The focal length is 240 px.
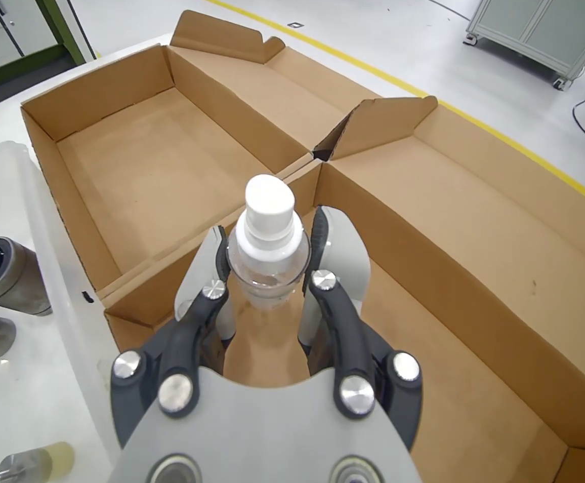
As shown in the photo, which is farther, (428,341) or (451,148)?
(451,148)

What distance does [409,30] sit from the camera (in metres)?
1.98

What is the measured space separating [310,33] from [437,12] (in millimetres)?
1579

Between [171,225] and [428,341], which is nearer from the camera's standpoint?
[428,341]

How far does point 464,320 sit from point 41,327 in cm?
37.7

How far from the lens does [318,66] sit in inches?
16.69

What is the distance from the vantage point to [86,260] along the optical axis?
0.17m

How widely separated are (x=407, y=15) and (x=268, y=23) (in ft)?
4.55

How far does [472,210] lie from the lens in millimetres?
239

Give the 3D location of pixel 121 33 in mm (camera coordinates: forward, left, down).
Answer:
(1767, 1466, -1787)

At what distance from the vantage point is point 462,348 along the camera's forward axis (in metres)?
0.22

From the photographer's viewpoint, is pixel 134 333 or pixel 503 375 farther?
pixel 503 375

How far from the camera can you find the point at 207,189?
0.28m

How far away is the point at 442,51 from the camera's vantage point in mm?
1806

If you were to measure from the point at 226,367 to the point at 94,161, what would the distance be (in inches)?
12.18

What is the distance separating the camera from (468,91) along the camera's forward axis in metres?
1.54

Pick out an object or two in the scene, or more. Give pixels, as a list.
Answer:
- small clear bottle (269, 243)

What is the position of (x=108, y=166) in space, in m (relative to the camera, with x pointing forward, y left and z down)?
(0.288, 0.240, -0.096)
